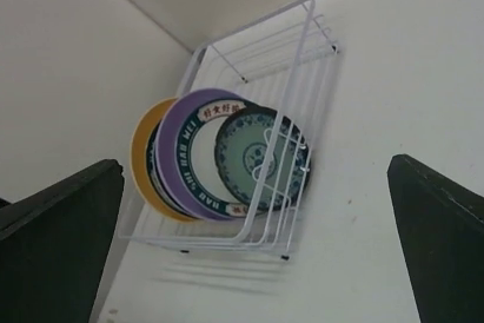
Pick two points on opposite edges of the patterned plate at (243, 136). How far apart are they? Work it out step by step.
Physical size ≈ 14.0 cm
Edge pixels: (239, 111), (283, 200)
Size in the image = √((283 − 239)² + (200 − 111)²) = 99 px
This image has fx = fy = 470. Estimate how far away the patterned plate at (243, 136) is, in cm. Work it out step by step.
Depth = focal length × physical size / size in the image = 470 × 14.0 / 99 = 66.5 cm
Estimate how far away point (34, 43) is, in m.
0.96
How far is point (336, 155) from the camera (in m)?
0.66
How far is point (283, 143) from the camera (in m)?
0.67
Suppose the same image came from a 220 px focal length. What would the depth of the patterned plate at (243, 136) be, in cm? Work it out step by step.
Depth = focal length × physical size / size in the image = 220 × 14.0 / 99 = 31.1 cm
